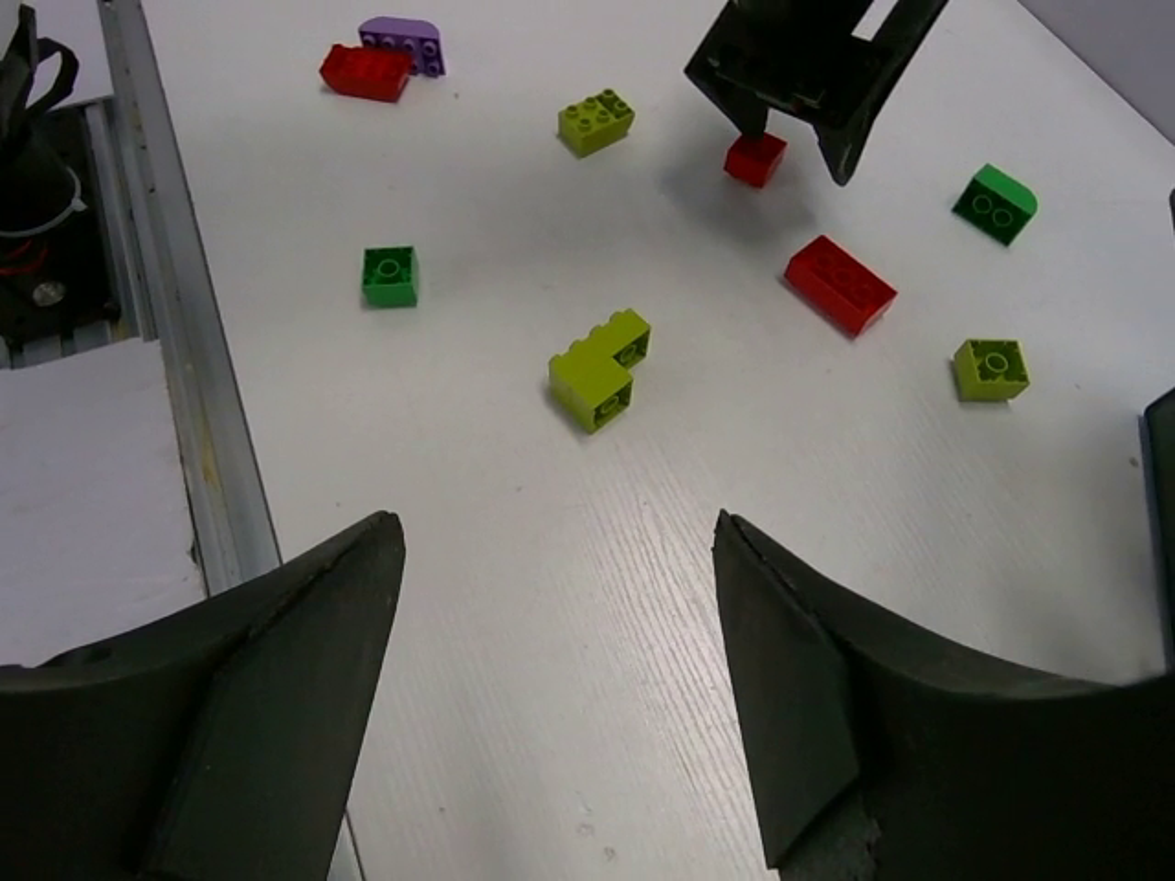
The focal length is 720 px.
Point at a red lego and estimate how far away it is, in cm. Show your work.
Pixel: (364, 68)
Edges: (320, 69), (408, 77)
Size in pixels = √((408 − 320)² + (77 − 69)²) = 88 px
True size ≈ 6.8 cm
Depth = focal length × true size / size in pixels = 720 × 6.8 / 88 = 55.6 cm
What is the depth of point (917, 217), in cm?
50.8
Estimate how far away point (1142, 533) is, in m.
0.407
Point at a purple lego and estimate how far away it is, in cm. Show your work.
Pixel: (404, 43)
Edges: (361, 39), (440, 51)
Size in pixels = √((440 − 361)² + (51 − 39)²) = 80 px
True size ≈ 6.4 cm
Depth = focal length × true size / size in pixels = 720 × 6.4 / 80 = 57.6 cm
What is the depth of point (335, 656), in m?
0.111
